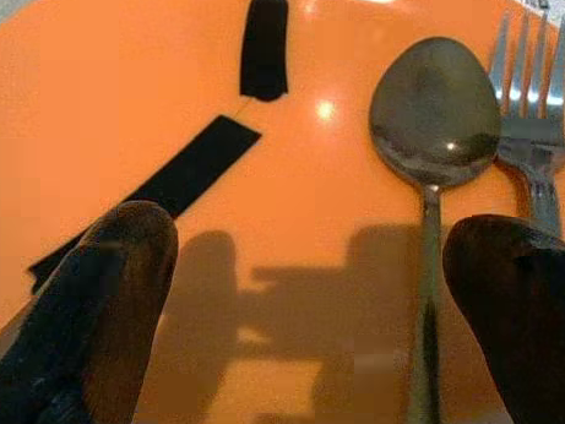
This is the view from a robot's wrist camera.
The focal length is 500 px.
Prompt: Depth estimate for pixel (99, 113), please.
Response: 158 mm.

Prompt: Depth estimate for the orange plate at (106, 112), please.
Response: 158 mm.

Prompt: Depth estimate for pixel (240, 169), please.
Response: 147 mm.

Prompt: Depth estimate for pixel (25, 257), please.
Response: 125 mm.

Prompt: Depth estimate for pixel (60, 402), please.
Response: 56 mm.

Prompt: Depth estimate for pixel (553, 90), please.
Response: 152 mm.

